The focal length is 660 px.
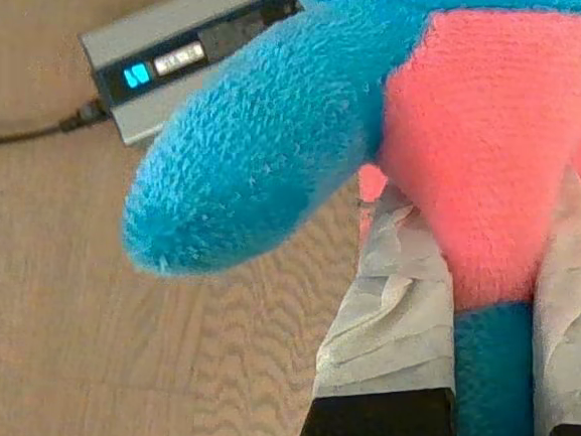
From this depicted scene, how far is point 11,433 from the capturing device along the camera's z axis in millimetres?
657

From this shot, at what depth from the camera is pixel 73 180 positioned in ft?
2.085

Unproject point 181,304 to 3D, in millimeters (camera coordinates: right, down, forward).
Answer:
(-94, 77, 618)

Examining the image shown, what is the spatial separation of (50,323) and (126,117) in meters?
0.209

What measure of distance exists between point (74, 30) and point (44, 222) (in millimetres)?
175

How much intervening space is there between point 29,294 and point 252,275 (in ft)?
0.672

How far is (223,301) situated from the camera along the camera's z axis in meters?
0.611

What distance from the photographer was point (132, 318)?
0.628 m

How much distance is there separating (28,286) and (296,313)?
24.5 centimetres

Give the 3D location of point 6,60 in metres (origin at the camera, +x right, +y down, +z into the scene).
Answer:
(-0.252, -0.144, 0.645)

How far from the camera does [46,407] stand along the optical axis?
0.648 m

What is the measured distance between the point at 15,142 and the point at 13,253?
100 millimetres

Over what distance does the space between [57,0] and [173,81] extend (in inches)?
6.19

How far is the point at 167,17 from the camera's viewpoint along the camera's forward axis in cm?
56.6

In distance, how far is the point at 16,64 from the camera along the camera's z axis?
64.4cm

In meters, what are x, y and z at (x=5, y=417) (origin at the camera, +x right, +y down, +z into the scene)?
(-0.254, 0.181, 0.657)

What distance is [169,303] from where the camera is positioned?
0.621 meters

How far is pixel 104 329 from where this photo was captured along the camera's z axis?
0.634 meters
